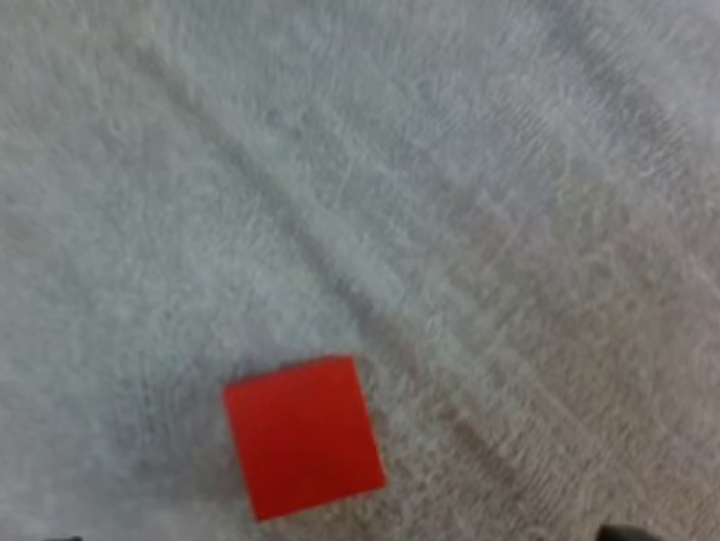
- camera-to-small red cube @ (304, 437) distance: 9.8 inches
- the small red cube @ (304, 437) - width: 1.6 inches
